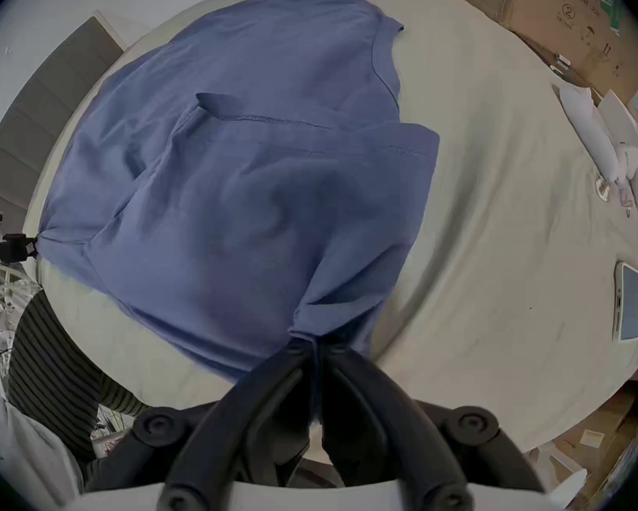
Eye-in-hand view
Determine the distance from the surface at 336,199 to the surface at 249,391. (in cm) Format: JSON -> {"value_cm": 9.6}
Determine the distance from the surface at 473,348 to the surface at 359,101. (in cm) Format: JSON -> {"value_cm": 16.0}
Determine the distance from the surface at 341,70 to the surface at 262,103. (in cm) Format: JSON -> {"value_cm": 6.5}
Along the viewing direction, how far away is the surface at 341,70? (in cm) Format: JSON -> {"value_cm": 12.7}
Find the distance between the surface at 473,348 and the camera. (in cm) Format: JSON -> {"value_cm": 8.4}
